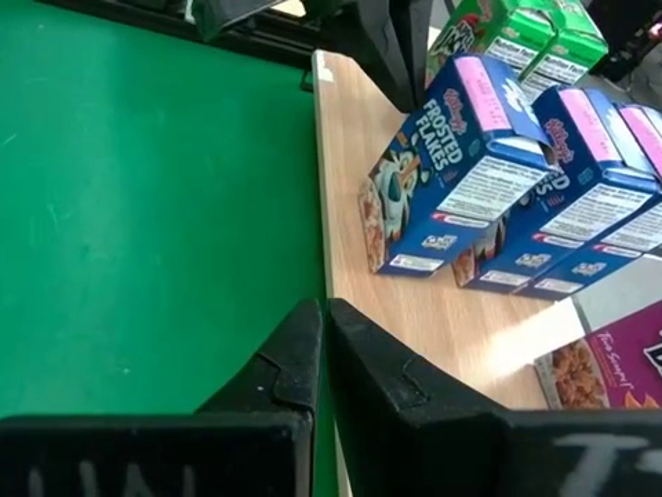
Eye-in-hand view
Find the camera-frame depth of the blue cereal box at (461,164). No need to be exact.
22 centimeters
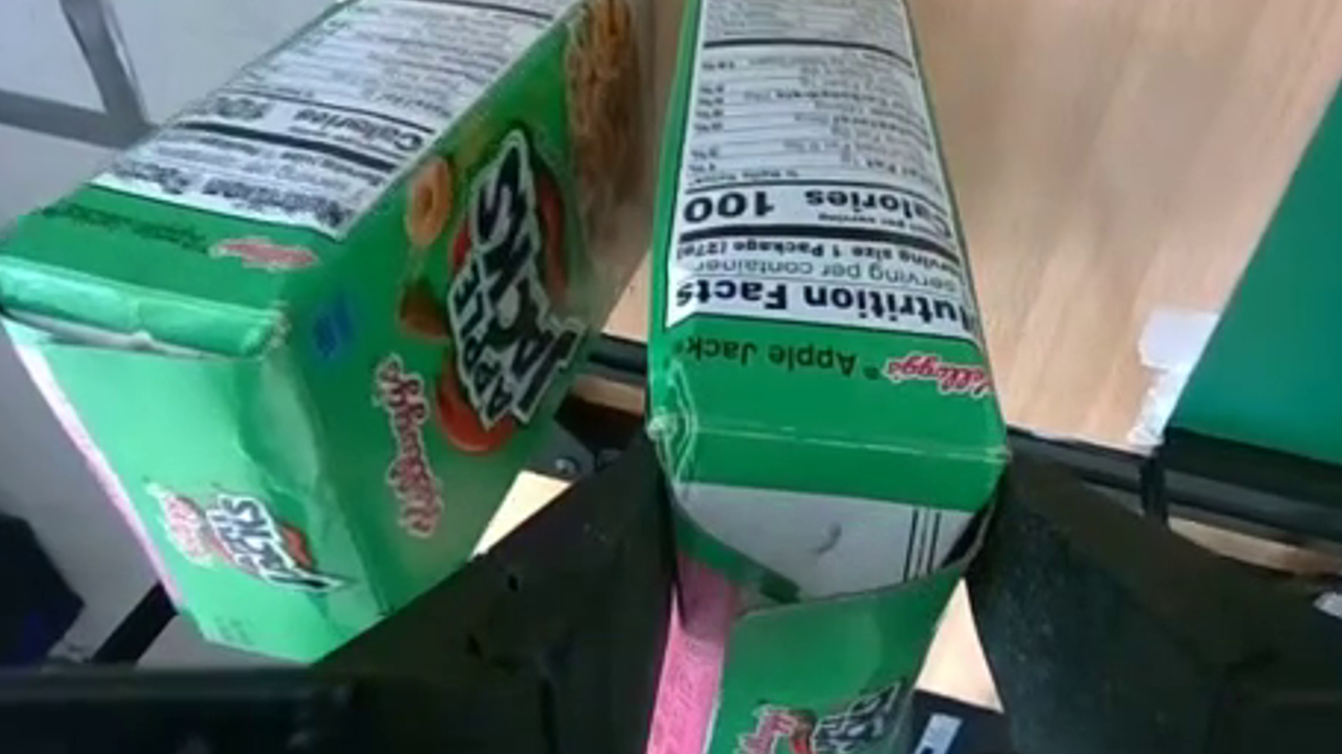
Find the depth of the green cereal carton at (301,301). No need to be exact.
10 centimeters
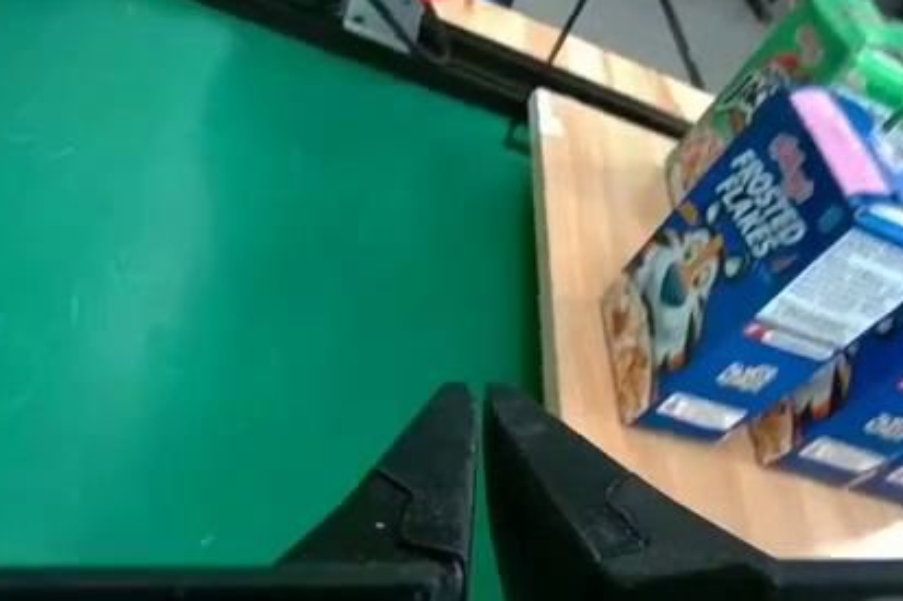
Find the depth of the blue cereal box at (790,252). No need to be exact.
22 centimeters
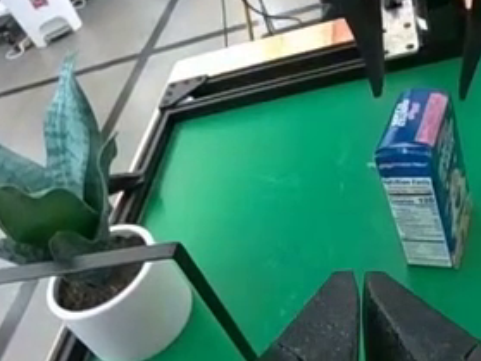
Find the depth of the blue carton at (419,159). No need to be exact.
37 centimeters
